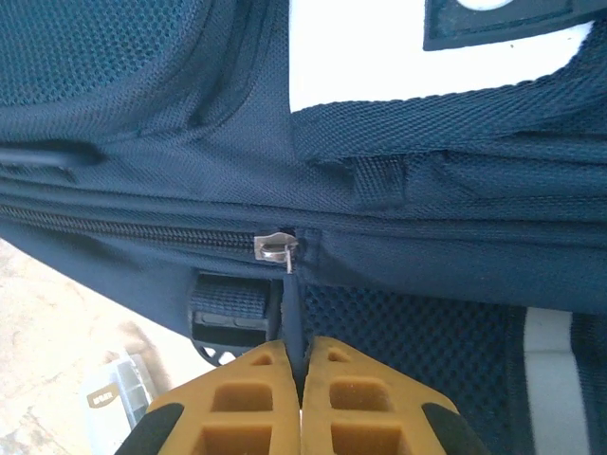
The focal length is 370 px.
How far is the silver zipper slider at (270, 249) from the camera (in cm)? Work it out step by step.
Real span ~ 1.3 cm
Endpoints: (254, 246), (293, 254)
Span in the image = sqrt((293 - 254)**2 + (254 - 246)**2) = 40 px
Depth = focal length * real span / span in the image = 370 * 1.3 / 40 = 12.0 cm
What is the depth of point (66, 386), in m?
0.233
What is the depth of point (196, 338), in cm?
12.8
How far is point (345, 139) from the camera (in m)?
0.090
